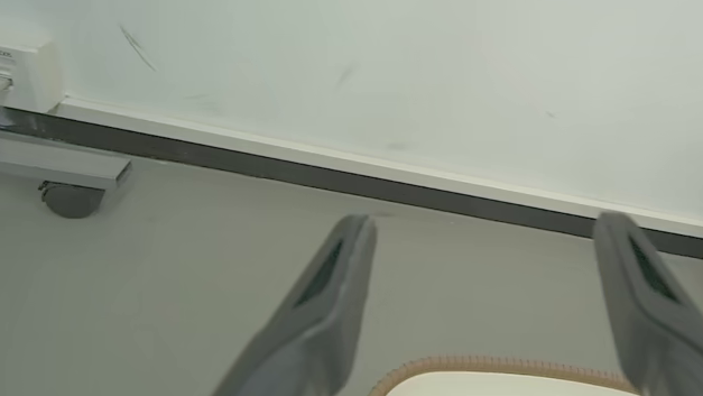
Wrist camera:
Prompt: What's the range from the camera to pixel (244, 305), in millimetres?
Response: 681

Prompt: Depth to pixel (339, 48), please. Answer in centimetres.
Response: 71.2

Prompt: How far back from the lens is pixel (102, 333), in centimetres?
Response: 64.3

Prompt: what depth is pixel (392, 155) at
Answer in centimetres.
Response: 79.6

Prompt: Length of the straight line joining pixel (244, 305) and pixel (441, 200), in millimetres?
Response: 317

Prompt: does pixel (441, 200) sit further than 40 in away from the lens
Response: no

